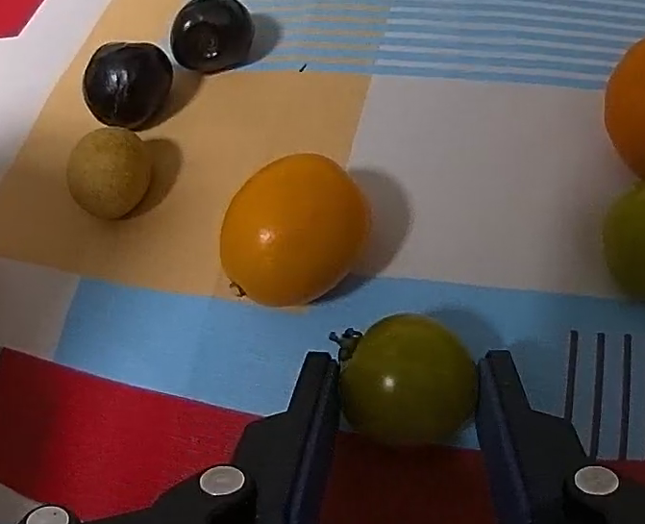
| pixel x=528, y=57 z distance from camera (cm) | 17 |
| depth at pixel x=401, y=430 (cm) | 11 |
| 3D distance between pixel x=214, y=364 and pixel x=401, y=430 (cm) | 5 |
